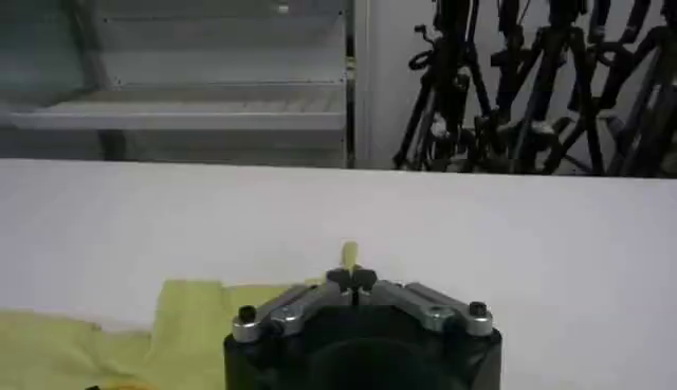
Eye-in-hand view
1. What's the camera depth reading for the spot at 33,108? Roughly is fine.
~100 cm
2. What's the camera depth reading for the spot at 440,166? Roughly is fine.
~89 cm
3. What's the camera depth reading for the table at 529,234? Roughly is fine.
~28 cm
